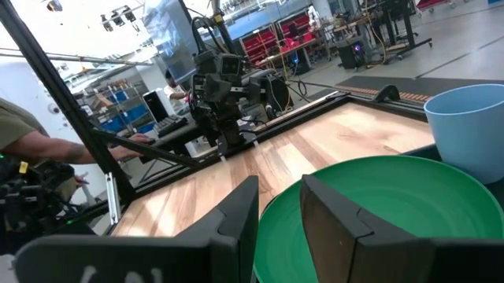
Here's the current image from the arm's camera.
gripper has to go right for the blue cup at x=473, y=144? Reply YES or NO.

YES

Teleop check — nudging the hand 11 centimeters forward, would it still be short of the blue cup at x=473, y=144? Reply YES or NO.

YES

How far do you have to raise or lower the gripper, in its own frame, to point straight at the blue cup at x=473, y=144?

down: 4.2 centimeters

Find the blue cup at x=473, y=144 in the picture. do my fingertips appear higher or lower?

lower

